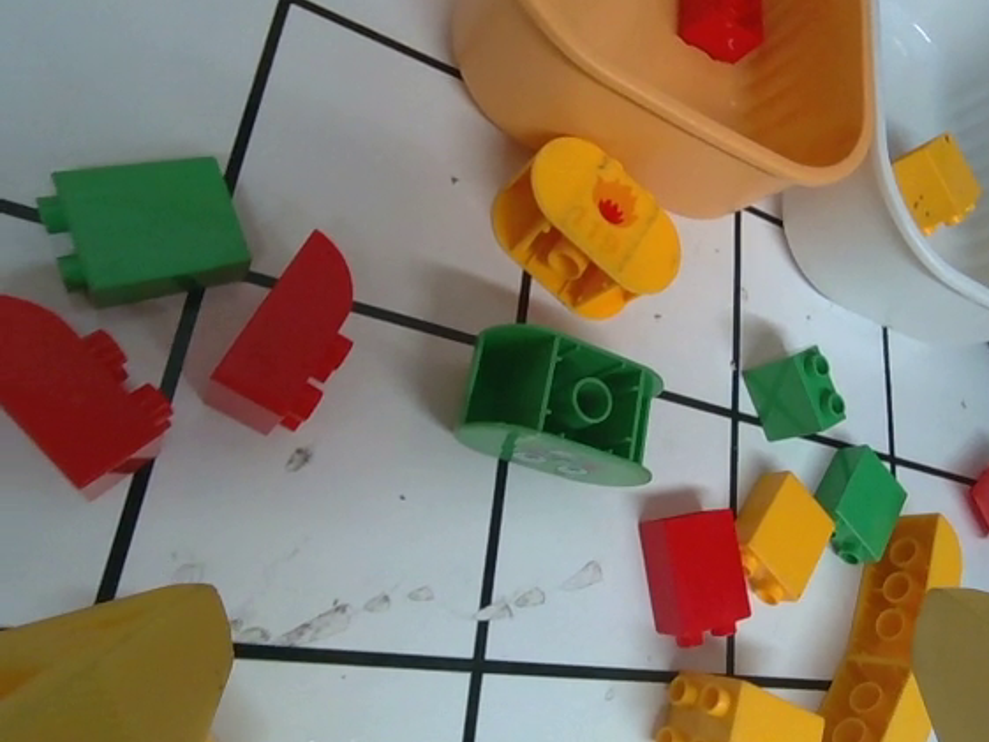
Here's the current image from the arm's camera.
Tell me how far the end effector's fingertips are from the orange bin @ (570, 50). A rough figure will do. It's 6 in.
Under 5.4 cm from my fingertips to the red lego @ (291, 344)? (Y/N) N.
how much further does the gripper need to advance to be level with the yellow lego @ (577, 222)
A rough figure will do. Around 6 in forward.
